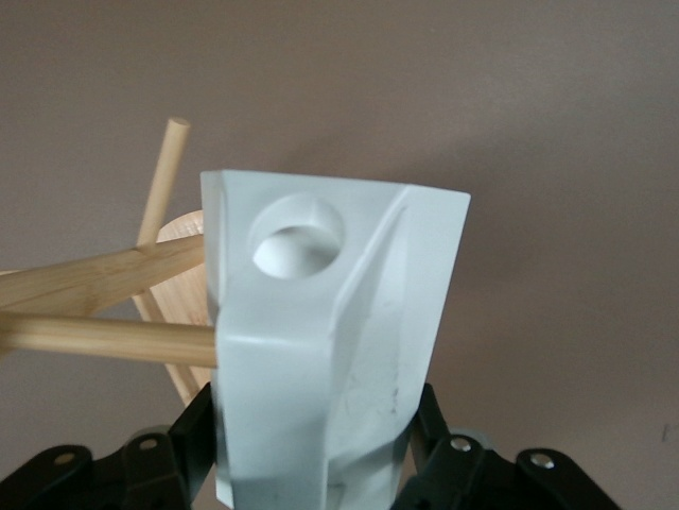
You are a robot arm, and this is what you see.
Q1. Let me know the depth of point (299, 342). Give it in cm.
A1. 8.5 cm.

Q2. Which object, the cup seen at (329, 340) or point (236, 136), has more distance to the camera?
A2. Point (236, 136).

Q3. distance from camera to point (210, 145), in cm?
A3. 35.9 cm.

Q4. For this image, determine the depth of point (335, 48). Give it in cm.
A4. 35.7 cm.

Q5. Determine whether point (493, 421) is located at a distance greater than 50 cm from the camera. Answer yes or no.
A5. No.

